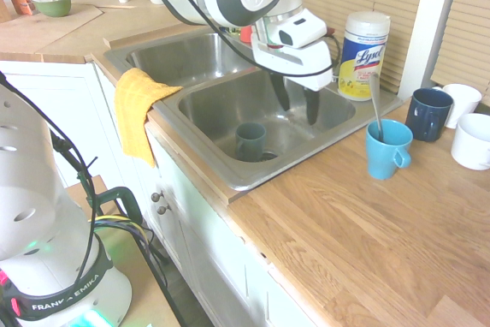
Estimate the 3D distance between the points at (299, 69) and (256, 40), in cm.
13.1
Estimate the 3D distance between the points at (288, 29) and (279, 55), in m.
0.089
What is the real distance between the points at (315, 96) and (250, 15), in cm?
20.8
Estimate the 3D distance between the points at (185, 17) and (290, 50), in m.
0.171
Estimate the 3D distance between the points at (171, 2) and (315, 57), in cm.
23.7
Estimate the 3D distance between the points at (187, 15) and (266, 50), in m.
0.171
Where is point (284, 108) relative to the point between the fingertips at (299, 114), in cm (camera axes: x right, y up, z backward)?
-3.1, 1.4, -2.3
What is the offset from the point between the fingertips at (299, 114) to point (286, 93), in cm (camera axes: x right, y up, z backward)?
-2.8, 4.3, -1.1
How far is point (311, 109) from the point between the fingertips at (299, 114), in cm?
6.5
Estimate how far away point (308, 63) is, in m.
0.529
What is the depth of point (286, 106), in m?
0.714
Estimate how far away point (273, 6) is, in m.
0.487
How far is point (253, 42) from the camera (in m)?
0.659
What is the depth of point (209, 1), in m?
0.454
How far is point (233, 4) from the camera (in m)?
0.444
